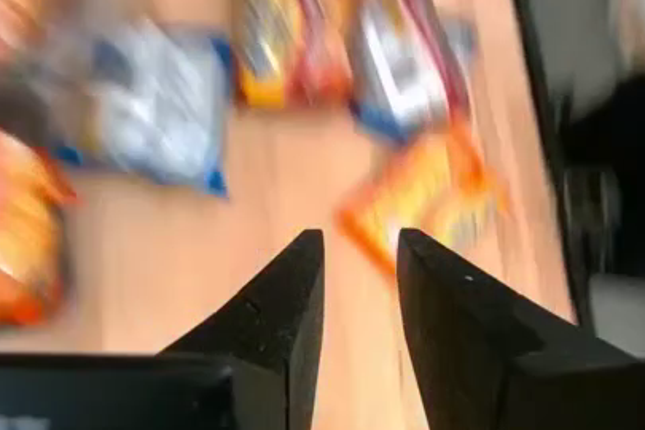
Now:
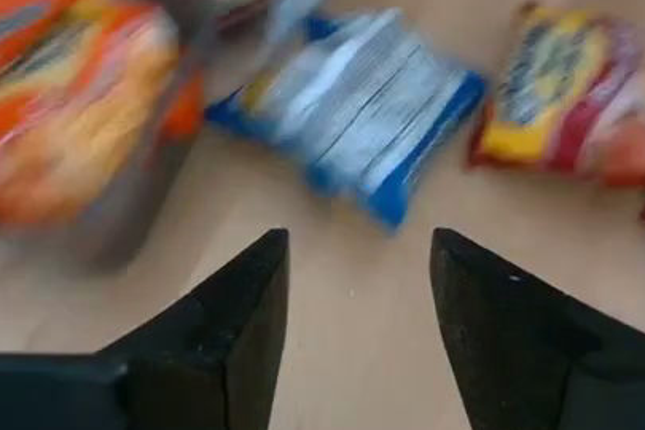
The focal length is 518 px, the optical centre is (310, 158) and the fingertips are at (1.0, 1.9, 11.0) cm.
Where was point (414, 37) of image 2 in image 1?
[181, 47]
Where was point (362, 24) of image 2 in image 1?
[144, 57]
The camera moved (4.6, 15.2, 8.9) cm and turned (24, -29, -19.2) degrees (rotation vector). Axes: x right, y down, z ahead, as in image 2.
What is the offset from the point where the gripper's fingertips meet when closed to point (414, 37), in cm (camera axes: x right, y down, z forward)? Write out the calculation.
Same point in image 1: (181, 47)
Lens distortion: small
With the camera's turn undone = (181, 47) rotated by (-24, 29, 19.2) degrees = (455, 277)
Parallax in y = 277 - 37 = 240 px
Pixels from centre = 277 - 158 = 119 px
Depth = (focal length × move down - pixels from centre × move ahead) / parallax = (518 × 15.2 - 119 × 8.9) / 240 = (7873.6 - 1059.1) / 240 = 6814.5 / 240 = 28.4 cm
Right of the camera = (x - centre x) × depth / focal length = (414 - 310) × 28.4 / 518 = 5.7 cm
Down from the camera = (y - centre y) × depth / focal length = (37 - 158) × 28.4 / 518 = -6.6 cm
Offset = (right, down, depth) - fingertips = (5.7, -6.6, 28.4) - (1.0, 1.9, 11.0) = (4.7, -8.5, 17.4) cm
Between the fingers? no
